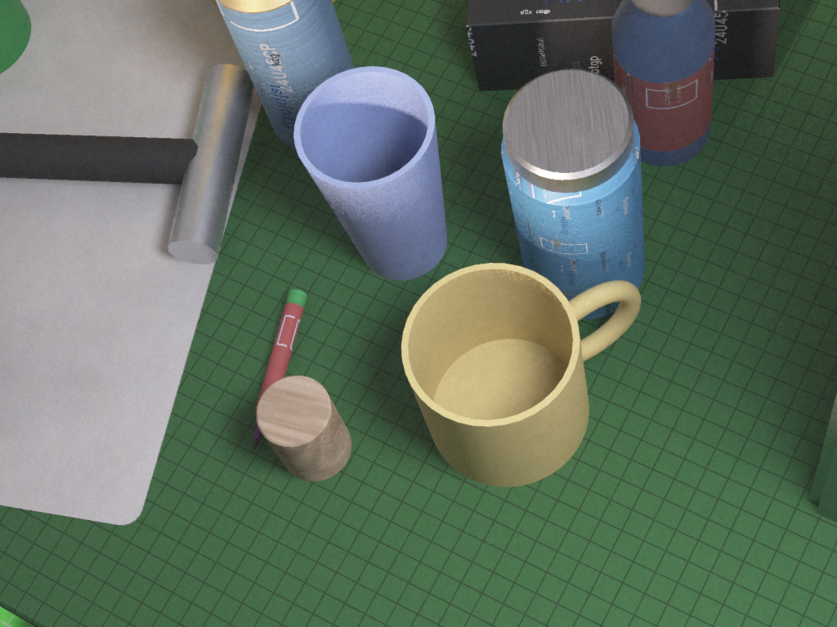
farthest of the jar seen at (x=575, y=181) and the hammer seen at (x=157, y=162):
The hammer.
direct distance the pen seen at (x=283, y=345)–the jar seen at (x=575, y=181):
20.1 cm.
the cup seen at (x=374, y=144) ↔ the hammer seen at (x=157, y=162) distance:
13.1 cm.
the cup seen at (x=374, y=144) depth:
73.4 cm.
